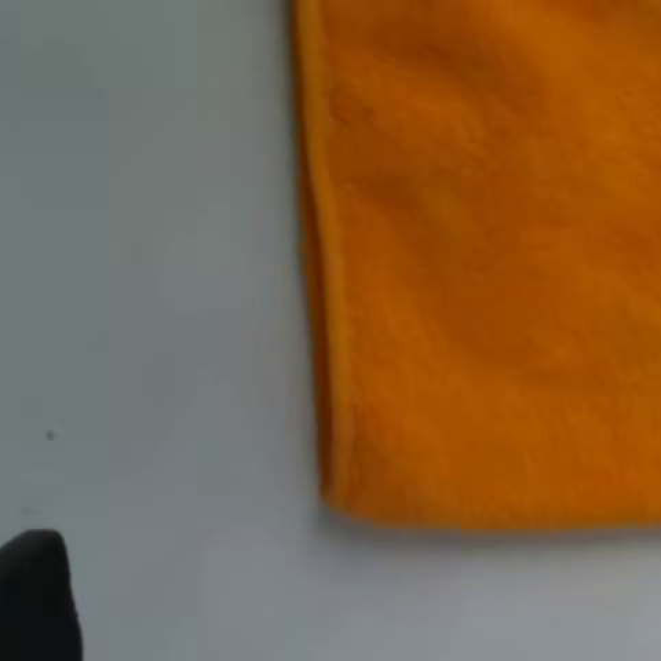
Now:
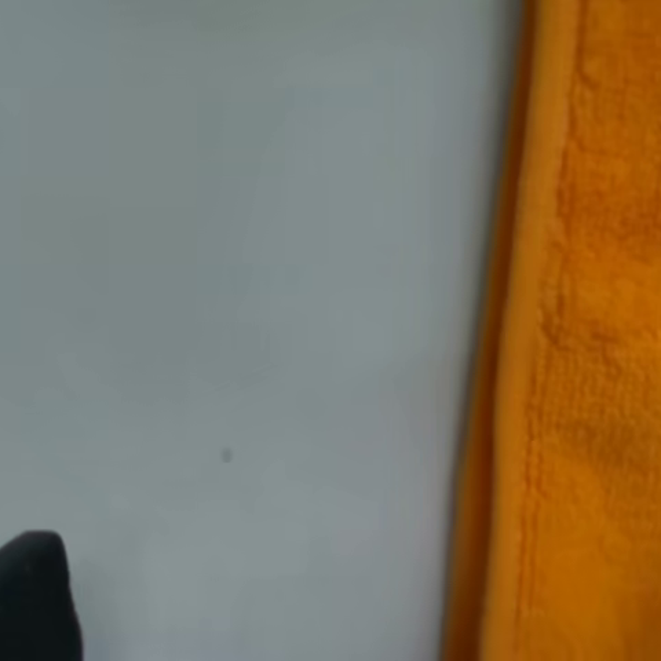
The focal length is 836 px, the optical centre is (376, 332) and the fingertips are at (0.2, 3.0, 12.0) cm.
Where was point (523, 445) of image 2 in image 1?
[332, 191]
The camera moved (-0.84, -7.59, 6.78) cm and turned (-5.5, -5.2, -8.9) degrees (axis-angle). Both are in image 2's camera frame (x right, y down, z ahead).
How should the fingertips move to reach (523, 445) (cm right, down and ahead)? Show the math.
In image 1: (332, 191)
Lens distortion: small
With the camera's turn undone = (332, 191) rotated by (5.5, 5.2, 8.9) degrees = (437, 108)
Shift in y = 108 - 445 = -337 px
Pixels from centre = 108 - 332 = -224 px
Depth = (focal length * move down - pixels from centre * move ahead) / shift = (836 * (-7.59) - (-224) * 6.78) / (-337) = (-6345.24 - (-1518.72)) / (-337) = -4826.52 / (-337) = 14.3 cm
Right of the camera = (x - centre x) * depth / focal length = (523 - 376) * 14.3 / 836 = 2.5 cm
Down from the camera = (y - centre y) * depth / focal length = (445 - 332) * 14.3 / 836 = 1.9 cm
From the fingertips = (right, down, depth) - fingertips = (2.5, 1.9, 14.3) - (0.2, 3.0, 12.0) = (2.3, -1.1, 2.3) cm
Between the fingers? no
